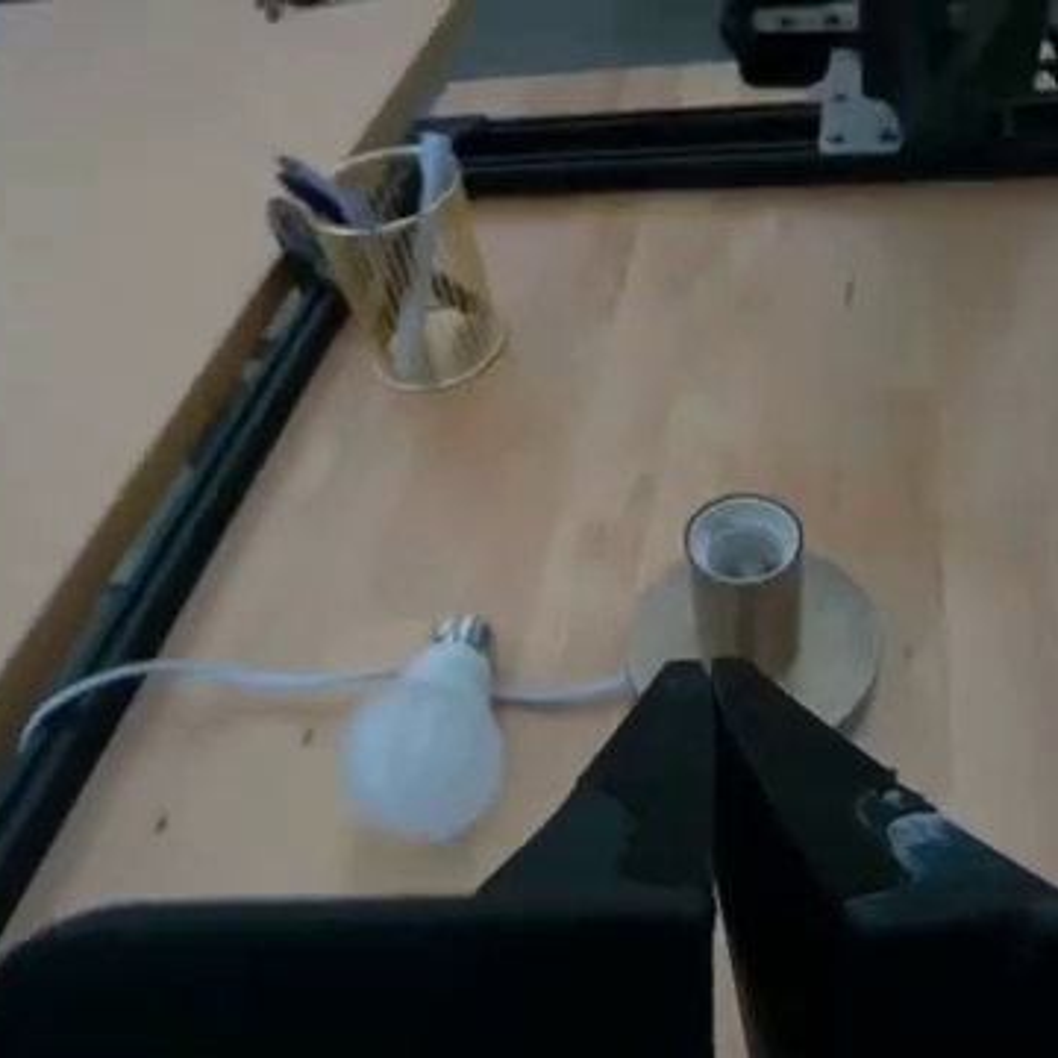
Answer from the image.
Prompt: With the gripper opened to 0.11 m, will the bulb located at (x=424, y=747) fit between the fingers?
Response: yep

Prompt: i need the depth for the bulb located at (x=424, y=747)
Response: 33.0 cm

